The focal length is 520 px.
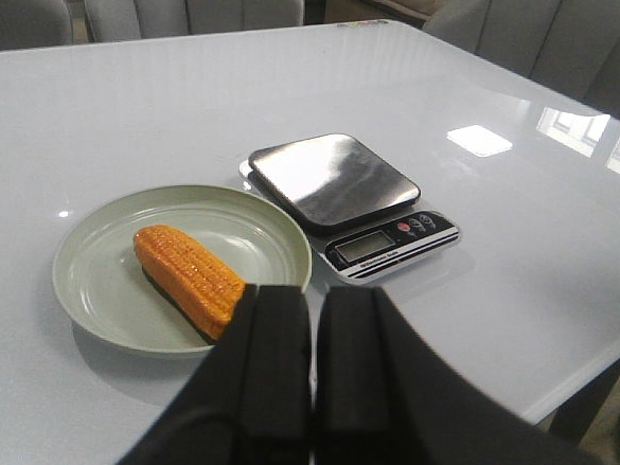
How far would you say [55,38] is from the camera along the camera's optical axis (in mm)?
965

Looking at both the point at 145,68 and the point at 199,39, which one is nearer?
the point at 145,68

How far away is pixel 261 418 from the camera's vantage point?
75 mm

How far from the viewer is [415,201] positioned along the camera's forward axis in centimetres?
51.4

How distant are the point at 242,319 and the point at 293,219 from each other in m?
0.375

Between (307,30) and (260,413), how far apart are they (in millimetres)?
1038

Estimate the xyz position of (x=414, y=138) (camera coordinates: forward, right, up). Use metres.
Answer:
(0.697, 0.142, 0.128)

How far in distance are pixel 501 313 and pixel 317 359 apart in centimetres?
39.6

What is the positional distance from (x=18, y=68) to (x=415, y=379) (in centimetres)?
82.7

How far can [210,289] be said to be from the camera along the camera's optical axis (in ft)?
1.216

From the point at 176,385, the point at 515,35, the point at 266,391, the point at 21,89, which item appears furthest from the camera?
the point at 515,35

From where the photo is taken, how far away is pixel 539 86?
0.908 metres

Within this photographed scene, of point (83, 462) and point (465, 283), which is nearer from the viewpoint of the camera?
point (83, 462)

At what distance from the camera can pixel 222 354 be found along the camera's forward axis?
8.8 centimetres

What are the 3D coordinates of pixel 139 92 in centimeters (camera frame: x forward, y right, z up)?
(71.5, -23.6, 19.4)

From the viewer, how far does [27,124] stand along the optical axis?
2.023 feet

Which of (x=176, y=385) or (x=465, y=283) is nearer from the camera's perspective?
(x=176, y=385)

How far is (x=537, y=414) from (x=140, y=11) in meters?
1.088

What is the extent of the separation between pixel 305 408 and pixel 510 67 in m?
1.204

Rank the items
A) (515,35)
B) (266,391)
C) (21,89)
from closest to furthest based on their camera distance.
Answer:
(266,391), (21,89), (515,35)

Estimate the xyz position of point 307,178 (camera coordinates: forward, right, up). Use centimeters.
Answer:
(51.1, -0.2, 5.3)

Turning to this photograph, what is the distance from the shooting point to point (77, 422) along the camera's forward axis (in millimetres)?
335

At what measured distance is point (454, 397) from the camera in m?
0.075
